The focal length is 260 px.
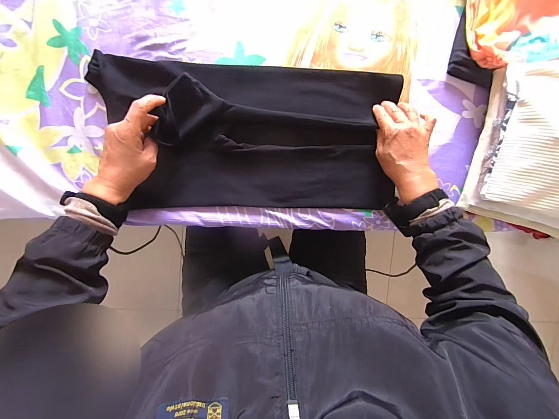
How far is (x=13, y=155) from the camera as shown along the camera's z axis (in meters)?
0.410

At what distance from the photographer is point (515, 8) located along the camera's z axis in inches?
18.00

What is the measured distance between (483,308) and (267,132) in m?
0.404

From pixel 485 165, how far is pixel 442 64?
203 millimetres

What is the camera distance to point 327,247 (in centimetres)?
62.3

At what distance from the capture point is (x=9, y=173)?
41.3 cm

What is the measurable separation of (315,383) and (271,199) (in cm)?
30.6

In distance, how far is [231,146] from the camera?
0.444 m

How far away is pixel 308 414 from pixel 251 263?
0.425 m

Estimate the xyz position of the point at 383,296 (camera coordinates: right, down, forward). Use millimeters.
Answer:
(415, 348, 1040)

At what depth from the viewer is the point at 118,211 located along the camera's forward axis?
1.324 feet

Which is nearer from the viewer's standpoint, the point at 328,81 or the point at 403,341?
the point at 403,341

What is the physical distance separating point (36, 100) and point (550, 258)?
1.758 m

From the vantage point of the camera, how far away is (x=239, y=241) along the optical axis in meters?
0.615

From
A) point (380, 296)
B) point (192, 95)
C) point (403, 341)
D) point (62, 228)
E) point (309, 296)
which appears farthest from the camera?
point (380, 296)

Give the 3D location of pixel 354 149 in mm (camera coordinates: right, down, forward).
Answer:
(132, -107, 464)

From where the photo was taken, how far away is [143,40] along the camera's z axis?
1.402 feet

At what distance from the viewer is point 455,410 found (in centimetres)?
18.1

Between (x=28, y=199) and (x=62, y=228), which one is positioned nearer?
(x=62, y=228)

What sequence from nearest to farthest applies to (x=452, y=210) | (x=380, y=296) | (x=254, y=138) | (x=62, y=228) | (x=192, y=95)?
1. (x=62, y=228)
2. (x=452, y=210)
3. (x=192, y=95)
4. (x=254, y=138)
5. (x=380, y=296)

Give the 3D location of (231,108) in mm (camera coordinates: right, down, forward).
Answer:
(-78, -164, 427)

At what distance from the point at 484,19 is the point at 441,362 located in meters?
0.572

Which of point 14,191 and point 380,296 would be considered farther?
point 380,296
